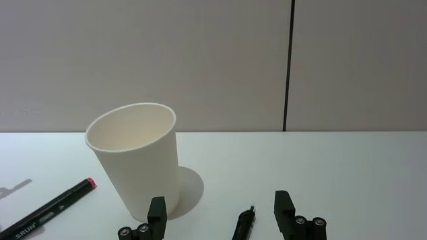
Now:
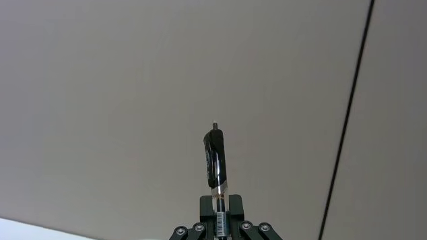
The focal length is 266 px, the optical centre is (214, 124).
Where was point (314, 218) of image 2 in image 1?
[270, 79]
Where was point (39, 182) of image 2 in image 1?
[26, 102]
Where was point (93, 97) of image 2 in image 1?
[42, 6]
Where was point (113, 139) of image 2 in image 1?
[77, 46]
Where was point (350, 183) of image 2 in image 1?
[296, 40]
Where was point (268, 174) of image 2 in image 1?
[223, 47]
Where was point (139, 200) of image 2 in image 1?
[118, 98]
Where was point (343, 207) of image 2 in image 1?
[293, 64]
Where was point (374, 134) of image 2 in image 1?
out of view
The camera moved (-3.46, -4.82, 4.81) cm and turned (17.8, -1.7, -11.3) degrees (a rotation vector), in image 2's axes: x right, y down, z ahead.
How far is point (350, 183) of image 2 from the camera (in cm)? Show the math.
Match in image 1: (296, 40)
Lens distortion: small
Without the rotation = (296, 40) rotated by (-17.8, 1.7, 11.3) degrees = (308, 142)
Shift in x = 308 - 350 = -42 px
Pixels from centre = 308 - 214 = 94 px
Depth = (focal length × move right - pixels from centre × move ahead) / shift = (266 × (-3.46) - 94 × 4.81) / (-42) = (-920.36 - 452.14) / (-42) = -1372.5 / (-42) = 32.7 cm
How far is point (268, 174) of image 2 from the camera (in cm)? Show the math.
Match in image 1: (223, 47)
Lens distortion: small
Without the rotation = (223, 47) rotated by (-17.8, 1.7, 11.3) degrees = (237, 135)
Shift in y = 135 - 174 = -39 px
Pixels from centre = 135 - 124 = 11 px
Depth = (focal length × move down - pixels from centre × move ahead) / shift = (266 × (-4.82) - 11 × 4.81) / (-39) = (-1282.12 - 52.91) / (-39) = -1335.03 / (-39) = 34.2 cm
